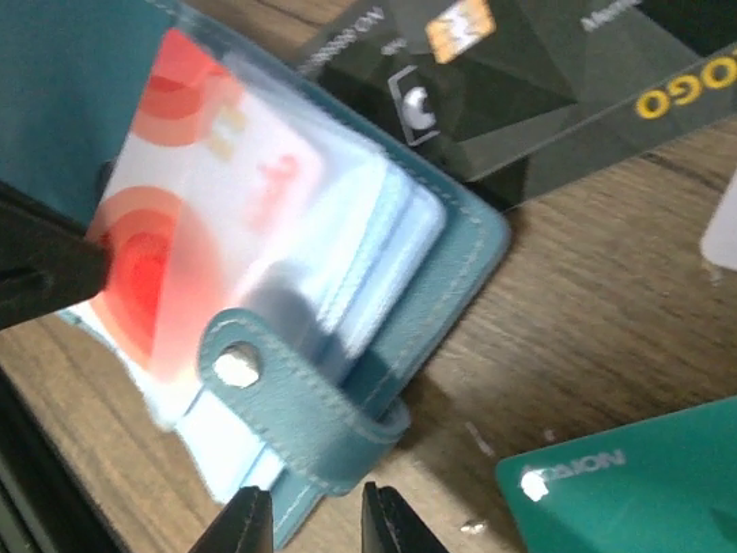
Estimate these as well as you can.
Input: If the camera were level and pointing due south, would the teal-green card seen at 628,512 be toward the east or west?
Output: west
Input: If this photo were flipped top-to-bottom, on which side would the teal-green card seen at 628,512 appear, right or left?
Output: right
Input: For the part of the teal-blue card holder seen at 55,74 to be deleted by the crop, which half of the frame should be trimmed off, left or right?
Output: left
